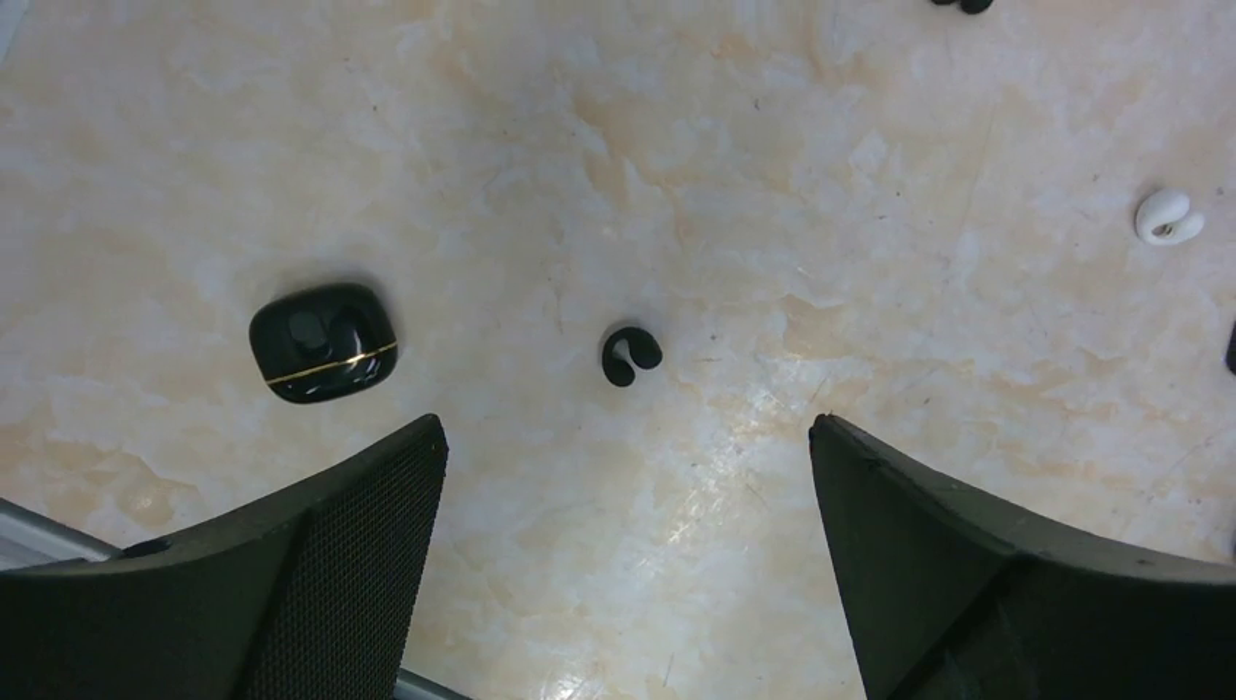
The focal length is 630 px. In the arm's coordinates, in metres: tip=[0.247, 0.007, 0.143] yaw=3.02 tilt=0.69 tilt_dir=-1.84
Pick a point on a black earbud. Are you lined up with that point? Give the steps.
Black earbud: pixel (646, 356)
Spot straight below the gripper: (592, 337)
Error right in the picture ≈ 0.022 m
Error up in the picture ≈ -0.007 m
Picture right, in the arm's axes = (cos(yaw), sin(yaw)) = (cos(3.02), sin(3.02)) = (-0.993, 0.121)
Picture up, in the arm's axes = (-sin(yaw), cos(yaw)) = (-0.121, -0.993)
Move = error right × picture right + error up × picture up = 0.022 × (-0.993, 0.121) + (-0.007) × (-0.121, -0.993) = (-0.021, 0.010) m
New position = tip + move = (0.247, 0.007) + (-0.021, 0.010) = (0.226, 0.017) m
Distance to move = √((-0.021)² + 0.010²) = 0.023 m
Lined up (within 0.02 m)? 0.023 ≥ 0.02, so no
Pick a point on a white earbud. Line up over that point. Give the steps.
White earbud: pixel (1165, 225)
Spot straight below the gripper: (592, 337)
Error right in the picture ≈ 0.261 m
Error up in the picture ≈ 0.049 m
Picture right, in the arm's axes = (cos(yaw), sin(yaw)) = (cos(3.02), sin(3.02)) = (-0.993, 0.121)
Picture up, in the arm's axes = (-sin(yaw), cos(yaw)) = (-0.121, -0.993)
Move = error right × picture right + error up × picture up = 0.261 × (-0.993, 0.121) + 0.049 × (-0.121, -0.993) = (-0.265, -0.017) m
New position = tip + move = (0.247, 0.007) + (-0.265, -0.017) = (-0.018, -0.010) m
Distance to move = √((-0.265)² + (-0.017)²) = 0.266 m
Lined up to begin with (within 0.02 m)? 0.266 ≥ 0.02, so no
